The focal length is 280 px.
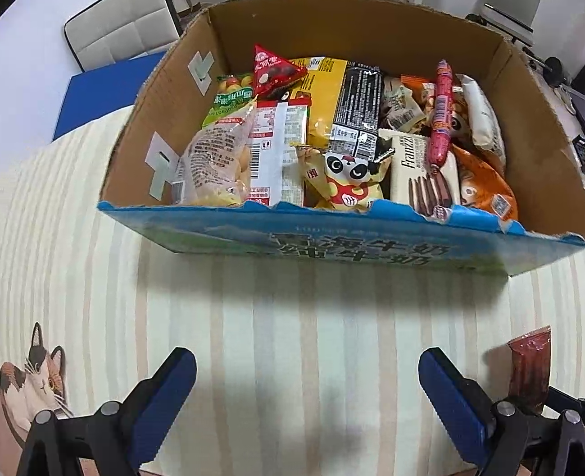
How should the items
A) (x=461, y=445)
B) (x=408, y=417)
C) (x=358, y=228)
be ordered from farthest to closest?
(x=408, y=417)
(x=358, y=228)
(x=461, y=445)

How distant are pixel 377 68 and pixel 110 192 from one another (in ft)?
0.88

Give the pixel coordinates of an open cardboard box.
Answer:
(542,143)

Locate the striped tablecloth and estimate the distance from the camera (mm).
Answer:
(282, 323), 210 mm

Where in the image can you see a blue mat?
[96,94]

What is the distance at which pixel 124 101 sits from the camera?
601mm

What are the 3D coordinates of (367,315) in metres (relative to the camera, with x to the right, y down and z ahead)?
(0.059, 0.061, 0.206)

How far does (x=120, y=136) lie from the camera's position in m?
0.15

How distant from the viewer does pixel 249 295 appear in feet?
0.72

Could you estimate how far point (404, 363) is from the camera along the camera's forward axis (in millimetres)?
191

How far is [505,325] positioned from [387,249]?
0.15 meters

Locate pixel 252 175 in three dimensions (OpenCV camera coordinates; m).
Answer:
(-0.032, -0.051, 0.216)

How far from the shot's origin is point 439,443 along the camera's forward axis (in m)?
0.16

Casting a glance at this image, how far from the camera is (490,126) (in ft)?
0.59

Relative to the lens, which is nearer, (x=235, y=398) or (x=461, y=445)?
(x=461, y=445)

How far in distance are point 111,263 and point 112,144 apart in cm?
16.8

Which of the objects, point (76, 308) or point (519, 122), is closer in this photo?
point (519, 122)

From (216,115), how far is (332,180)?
0.471 feet

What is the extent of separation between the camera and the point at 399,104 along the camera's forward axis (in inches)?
8.70

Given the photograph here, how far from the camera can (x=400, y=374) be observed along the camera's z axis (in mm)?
188
